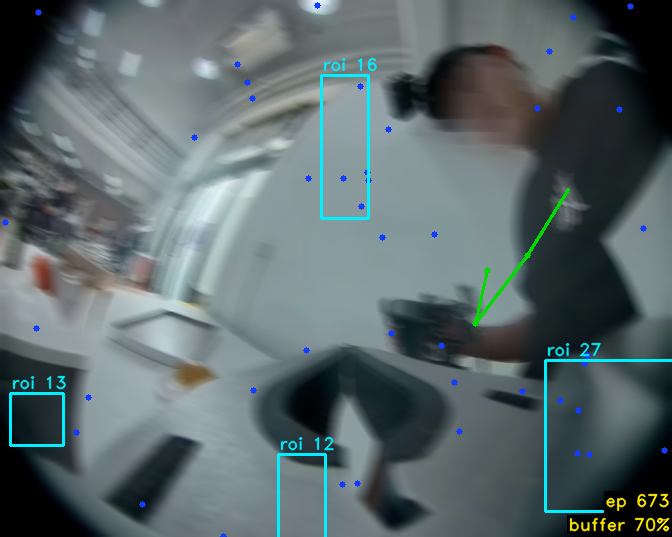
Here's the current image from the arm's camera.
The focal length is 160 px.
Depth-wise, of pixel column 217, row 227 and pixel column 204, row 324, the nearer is pixel column 204, row 324.
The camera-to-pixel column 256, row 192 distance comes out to 1.139m.
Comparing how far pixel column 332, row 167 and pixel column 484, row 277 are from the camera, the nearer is pixel column 484, row 277.
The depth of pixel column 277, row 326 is 0.776m.
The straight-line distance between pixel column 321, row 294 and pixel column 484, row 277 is 0.809m.
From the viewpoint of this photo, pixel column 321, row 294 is 0.774m away.
